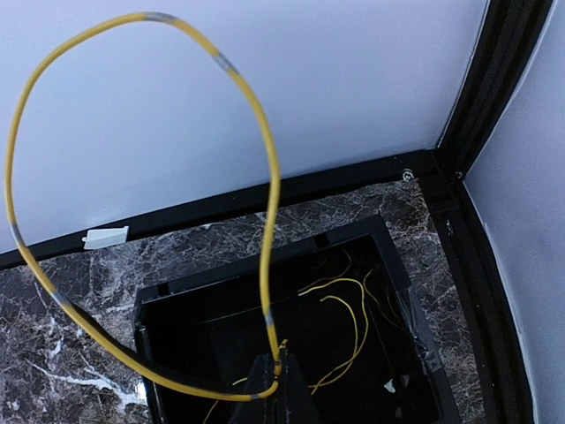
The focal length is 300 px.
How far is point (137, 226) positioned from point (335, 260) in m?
0.215

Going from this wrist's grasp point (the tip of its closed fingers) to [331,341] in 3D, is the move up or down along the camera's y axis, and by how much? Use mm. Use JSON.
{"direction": "down", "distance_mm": 39}

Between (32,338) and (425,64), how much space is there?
449mm

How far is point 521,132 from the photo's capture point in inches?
6.99

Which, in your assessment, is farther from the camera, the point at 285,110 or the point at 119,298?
the point at 119,298

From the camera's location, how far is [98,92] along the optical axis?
165 millimetres

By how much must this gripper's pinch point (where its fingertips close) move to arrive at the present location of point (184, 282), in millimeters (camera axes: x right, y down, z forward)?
(-49, -15, 62)

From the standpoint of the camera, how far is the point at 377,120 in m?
0.237

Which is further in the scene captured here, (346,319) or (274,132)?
(274,132)

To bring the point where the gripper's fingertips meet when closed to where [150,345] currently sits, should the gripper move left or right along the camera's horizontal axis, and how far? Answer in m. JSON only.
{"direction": "left", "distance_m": 0.081}

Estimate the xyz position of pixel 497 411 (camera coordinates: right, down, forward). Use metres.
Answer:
(0.183, 0.162, 0.163)

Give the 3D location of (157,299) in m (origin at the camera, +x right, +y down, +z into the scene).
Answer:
(-0.065, 0.048, 0.155)

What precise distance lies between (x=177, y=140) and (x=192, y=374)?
180 mm

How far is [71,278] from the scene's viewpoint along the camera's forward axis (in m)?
0.258

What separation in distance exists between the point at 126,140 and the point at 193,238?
0.101 m

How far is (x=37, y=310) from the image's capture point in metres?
0.248

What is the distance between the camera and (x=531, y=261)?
0.191 metres

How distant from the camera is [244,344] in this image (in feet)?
0.685

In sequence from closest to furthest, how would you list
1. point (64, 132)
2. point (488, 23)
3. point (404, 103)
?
point (488, 23) → point (64, 132) → point (404, 103)

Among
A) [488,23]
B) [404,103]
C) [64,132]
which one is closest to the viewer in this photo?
[488,23]

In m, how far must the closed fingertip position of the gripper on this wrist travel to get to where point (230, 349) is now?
0.129

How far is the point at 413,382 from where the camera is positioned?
132 millimetres

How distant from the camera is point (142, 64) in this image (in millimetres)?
157

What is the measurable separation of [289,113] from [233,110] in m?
0.042

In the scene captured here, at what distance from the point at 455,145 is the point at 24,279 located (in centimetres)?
48.8

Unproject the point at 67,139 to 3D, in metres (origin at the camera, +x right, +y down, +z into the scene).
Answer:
(-0.159, -0.056, 0.191)

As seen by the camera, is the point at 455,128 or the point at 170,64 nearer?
the point at 170,64
